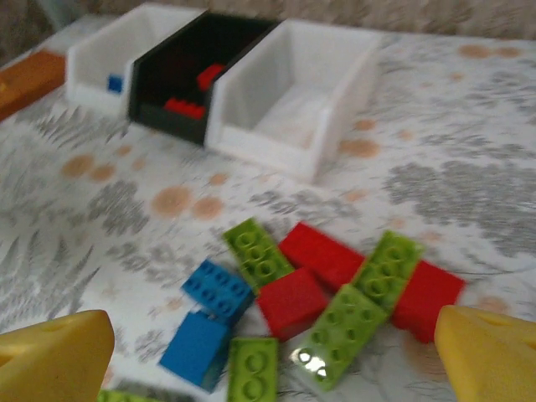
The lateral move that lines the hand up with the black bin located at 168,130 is 111 millimetres to the left.
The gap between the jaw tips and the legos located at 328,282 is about 158 millimetres.
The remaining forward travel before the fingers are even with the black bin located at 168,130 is 291 millimetres.
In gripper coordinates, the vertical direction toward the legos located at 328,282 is down.
